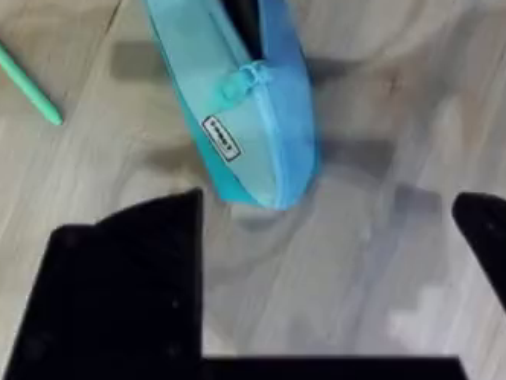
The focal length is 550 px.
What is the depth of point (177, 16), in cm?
33.7
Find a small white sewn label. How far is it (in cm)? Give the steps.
Location: (224, 142)
Opposite edges: (206, 118), (235, 157)
Span in the image = sqrt((235 - 206)^2 + (157 - 118)^2) = 49 px
Actual span ≈ 3.1 cm
Distance = focal length * actual span / span in the image = 550 * 3.1 / 49 = 34.8 cm
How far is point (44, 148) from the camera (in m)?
0.415
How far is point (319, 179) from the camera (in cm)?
39.4
